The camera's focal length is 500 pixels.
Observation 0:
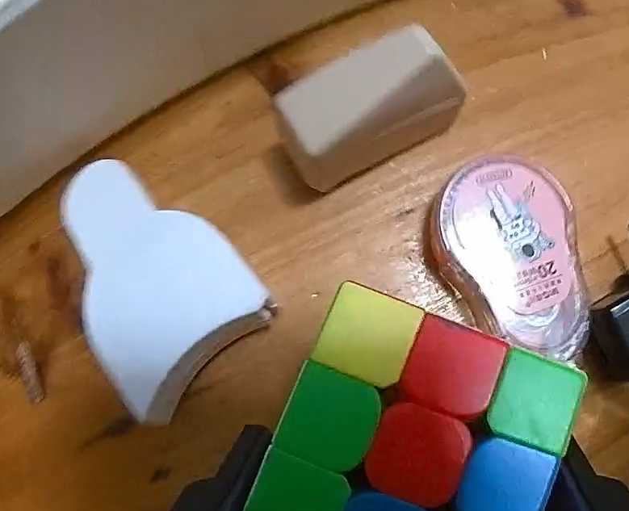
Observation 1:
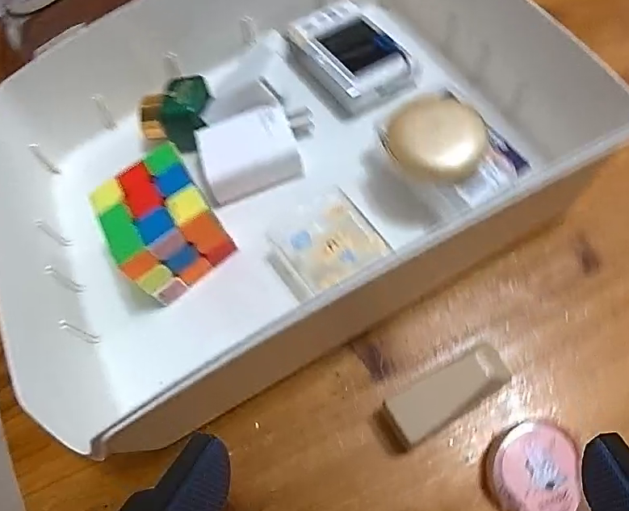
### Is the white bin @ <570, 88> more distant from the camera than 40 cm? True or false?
False

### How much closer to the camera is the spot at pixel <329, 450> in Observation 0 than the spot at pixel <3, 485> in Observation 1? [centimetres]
81.7 cm

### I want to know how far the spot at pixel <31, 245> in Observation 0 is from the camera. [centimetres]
17.4 cm

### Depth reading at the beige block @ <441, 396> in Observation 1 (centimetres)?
20.0 cm

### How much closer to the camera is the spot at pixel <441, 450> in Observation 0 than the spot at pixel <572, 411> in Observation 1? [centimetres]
14.1 cm

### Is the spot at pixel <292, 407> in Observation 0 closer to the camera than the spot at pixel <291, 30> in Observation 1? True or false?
True

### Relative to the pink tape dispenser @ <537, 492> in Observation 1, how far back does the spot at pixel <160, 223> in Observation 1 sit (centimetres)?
4.3 cm

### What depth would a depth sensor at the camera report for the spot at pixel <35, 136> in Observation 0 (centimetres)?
14.7 cm

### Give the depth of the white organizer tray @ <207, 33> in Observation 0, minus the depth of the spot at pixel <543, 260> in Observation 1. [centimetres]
-10.6 cm

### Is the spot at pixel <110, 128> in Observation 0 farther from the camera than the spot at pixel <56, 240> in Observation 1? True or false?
False

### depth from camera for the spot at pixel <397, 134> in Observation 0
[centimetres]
15.6 cm

